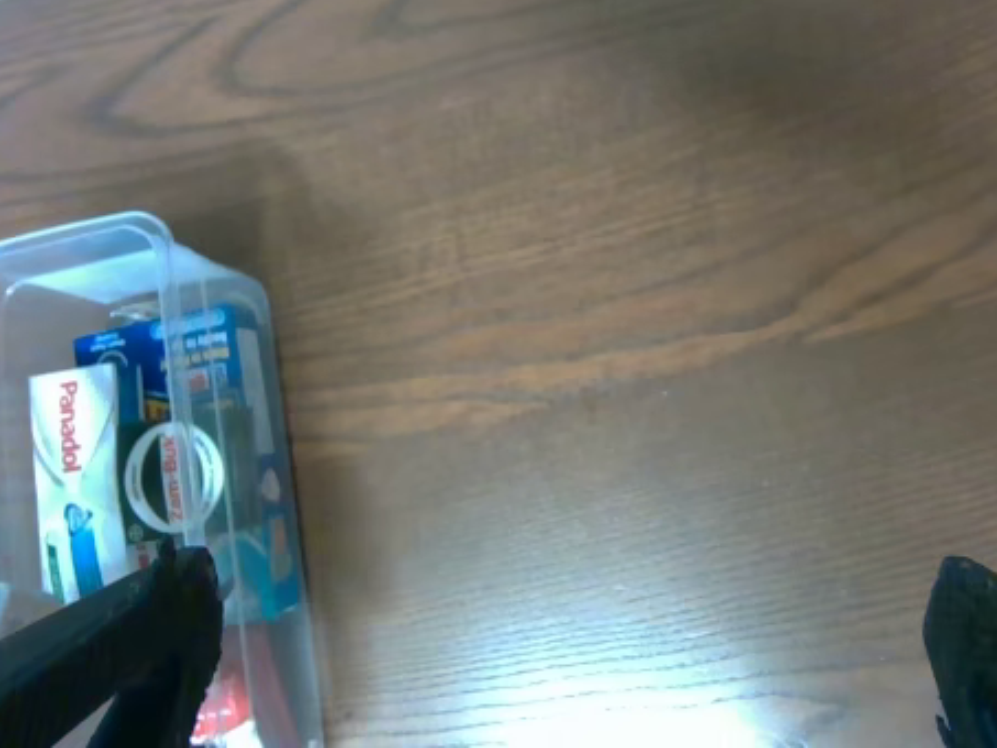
- fingertips to the container at x=38, y=289: 413 millimeters
